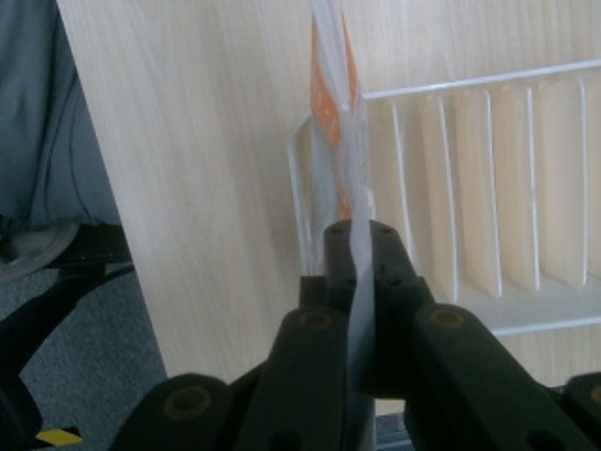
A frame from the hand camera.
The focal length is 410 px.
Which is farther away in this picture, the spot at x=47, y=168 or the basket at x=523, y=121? The spot at x=47, y=168
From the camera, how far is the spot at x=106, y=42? 11.6 in
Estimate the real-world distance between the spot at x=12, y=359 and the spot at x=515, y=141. 17.6 in
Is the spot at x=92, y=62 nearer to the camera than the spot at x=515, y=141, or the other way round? The spot at x=515, y=141
